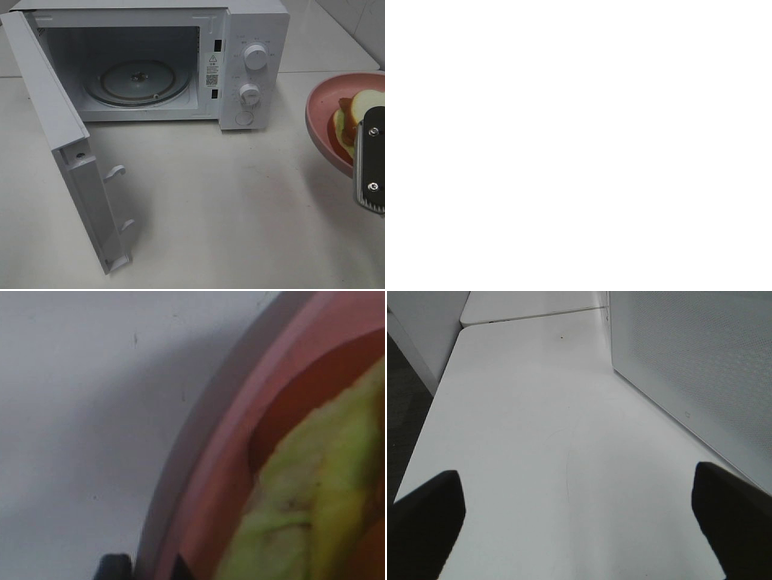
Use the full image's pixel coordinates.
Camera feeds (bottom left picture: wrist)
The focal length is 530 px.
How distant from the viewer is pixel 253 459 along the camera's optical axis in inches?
4.78

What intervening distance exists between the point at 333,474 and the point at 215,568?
34mm

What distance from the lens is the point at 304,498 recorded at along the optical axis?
0.12m

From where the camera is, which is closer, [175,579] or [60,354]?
[175,579]

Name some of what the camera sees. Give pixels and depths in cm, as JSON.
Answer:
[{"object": "sandwich", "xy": [306, 540], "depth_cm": 12.2}]

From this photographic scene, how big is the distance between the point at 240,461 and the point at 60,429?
0.513 ft

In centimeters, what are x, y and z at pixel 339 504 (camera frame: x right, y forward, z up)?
(3.3, 12.2, -1.6)

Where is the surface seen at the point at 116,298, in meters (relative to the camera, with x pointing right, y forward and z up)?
(-0.038, 0.261, 0.068)

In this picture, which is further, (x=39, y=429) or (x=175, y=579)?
(x=39, y=429)

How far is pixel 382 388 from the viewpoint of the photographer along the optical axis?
0.409ft

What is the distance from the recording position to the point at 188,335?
0.947 feet

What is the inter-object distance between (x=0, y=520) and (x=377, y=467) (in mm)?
187

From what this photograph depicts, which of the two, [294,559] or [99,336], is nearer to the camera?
[294,559]

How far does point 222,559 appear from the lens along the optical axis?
12.1cm

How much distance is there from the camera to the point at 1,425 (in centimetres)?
24.1

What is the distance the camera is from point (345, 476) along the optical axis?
0.12 meters

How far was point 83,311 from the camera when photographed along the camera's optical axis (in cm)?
25.3

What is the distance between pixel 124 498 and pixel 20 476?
0.06 meters
